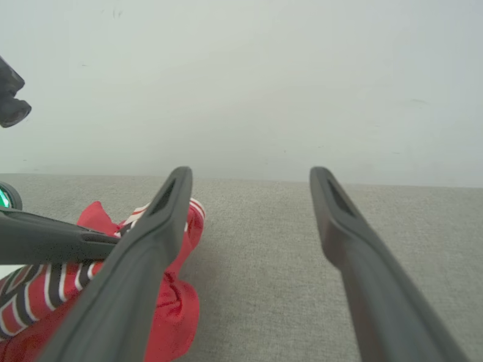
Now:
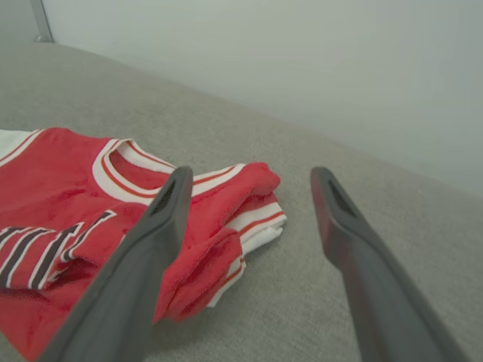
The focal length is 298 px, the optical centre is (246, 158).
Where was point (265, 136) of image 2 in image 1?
hidden
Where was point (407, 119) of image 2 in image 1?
[298, 143]
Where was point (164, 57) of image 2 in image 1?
[76, 158]
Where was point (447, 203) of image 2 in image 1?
hidden
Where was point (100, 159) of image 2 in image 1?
hidden
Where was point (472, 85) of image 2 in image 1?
[331, 101]
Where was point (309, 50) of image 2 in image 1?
[200, 113]
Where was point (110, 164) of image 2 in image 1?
hidden
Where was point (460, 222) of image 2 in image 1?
hidden
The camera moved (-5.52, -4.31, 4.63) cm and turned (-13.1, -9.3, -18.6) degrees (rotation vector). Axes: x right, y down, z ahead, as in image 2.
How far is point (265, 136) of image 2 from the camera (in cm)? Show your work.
Same point in image 1: hidden, so can't triangulate
Depth by eye ≈ 37.6 cm
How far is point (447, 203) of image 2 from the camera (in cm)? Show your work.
Same point in image 1: hidden, so can't triangulate
Depth by eye ≈ 32.1 cm
